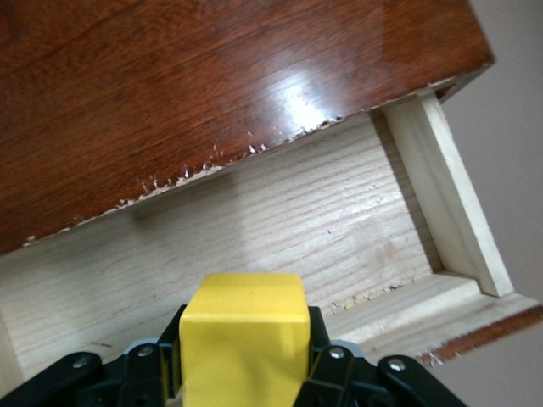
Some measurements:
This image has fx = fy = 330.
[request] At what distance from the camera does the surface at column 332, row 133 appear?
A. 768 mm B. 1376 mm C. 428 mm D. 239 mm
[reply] D. 239 mm
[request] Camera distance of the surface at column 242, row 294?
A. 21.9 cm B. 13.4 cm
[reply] B. 13.4 cm
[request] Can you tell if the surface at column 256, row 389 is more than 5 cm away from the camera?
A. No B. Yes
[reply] B. Yes
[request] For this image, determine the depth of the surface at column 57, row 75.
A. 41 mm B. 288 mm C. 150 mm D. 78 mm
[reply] C. 150 mm
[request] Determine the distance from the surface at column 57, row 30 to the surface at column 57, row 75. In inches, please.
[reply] 0.8 in
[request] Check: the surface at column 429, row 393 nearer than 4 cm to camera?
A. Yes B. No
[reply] B. No
